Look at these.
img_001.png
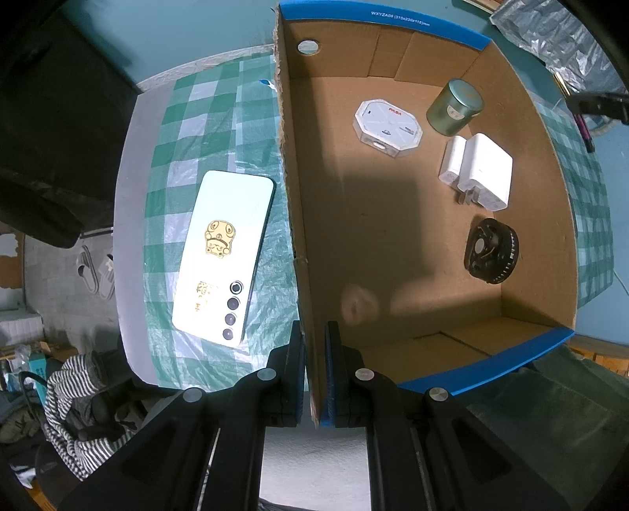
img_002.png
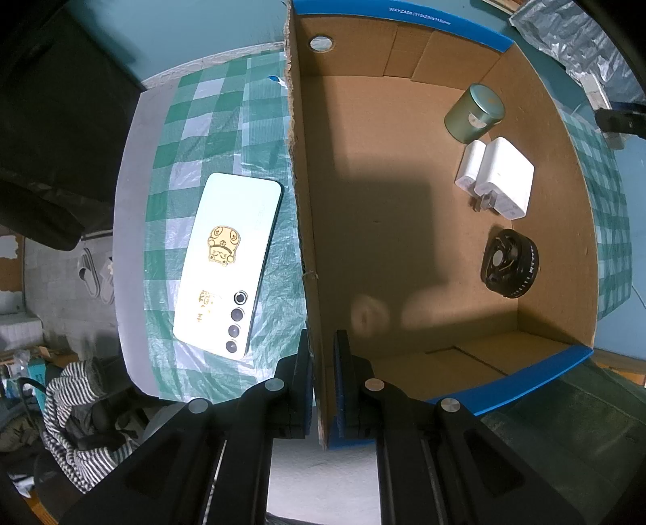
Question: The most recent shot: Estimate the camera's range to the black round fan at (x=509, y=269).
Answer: About 0.166 m from the camera.

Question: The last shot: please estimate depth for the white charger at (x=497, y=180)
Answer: About 0.154 m.

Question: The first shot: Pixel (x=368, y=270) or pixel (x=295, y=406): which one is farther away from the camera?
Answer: The more distant is pixel (x=368, y=270).

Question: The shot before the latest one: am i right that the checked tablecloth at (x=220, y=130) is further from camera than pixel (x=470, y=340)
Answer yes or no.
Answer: yes

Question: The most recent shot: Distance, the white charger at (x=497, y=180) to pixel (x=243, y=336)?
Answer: Looks like 0.253 m.

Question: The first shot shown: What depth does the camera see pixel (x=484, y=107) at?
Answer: It's roughly 0.176 m from the lens.

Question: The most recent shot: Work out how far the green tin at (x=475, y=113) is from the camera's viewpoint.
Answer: The depth is 0.159 m.

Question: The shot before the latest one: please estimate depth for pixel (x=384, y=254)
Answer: It's 0.214 m away.

